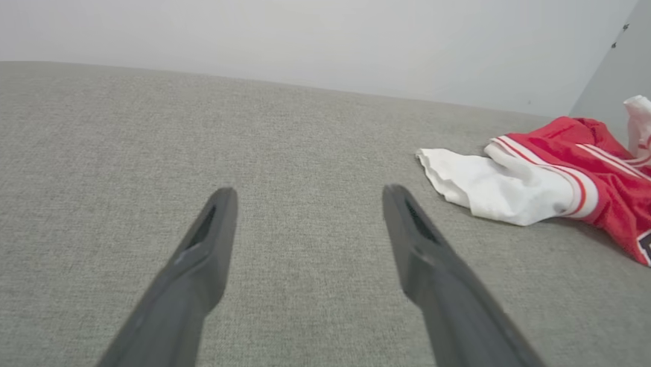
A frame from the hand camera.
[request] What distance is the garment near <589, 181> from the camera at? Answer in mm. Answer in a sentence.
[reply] The depth is 283 millimeters.
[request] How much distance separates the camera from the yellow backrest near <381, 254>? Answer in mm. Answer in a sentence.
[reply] There isn't a yellow backrest in this view.
